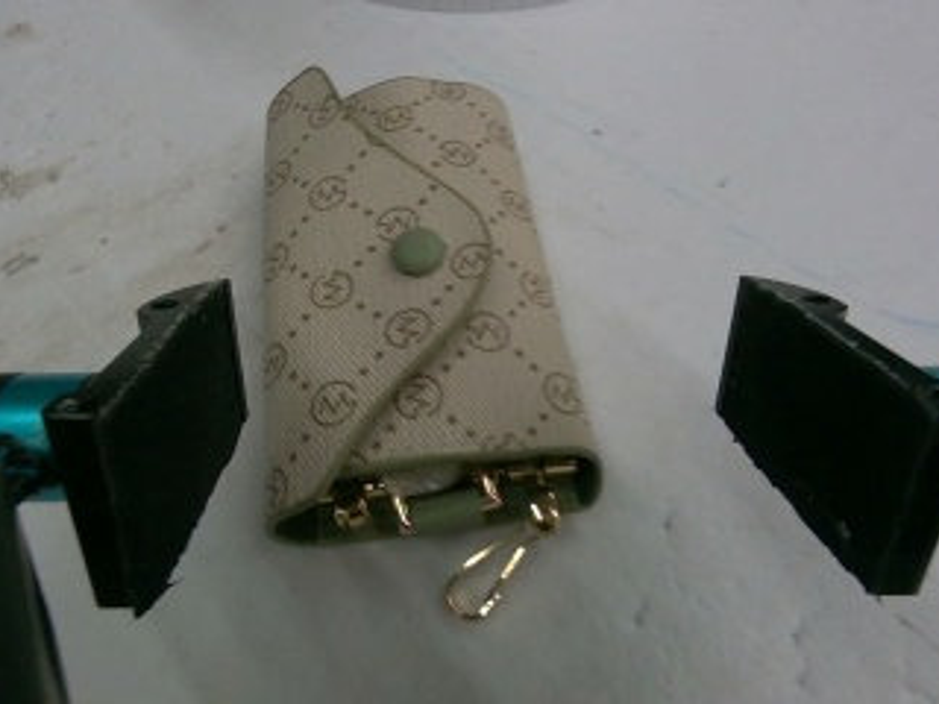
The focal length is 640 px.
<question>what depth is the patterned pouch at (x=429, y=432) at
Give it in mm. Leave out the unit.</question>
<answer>108</answer>
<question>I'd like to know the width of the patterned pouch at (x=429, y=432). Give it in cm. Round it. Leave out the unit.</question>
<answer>6</answer>
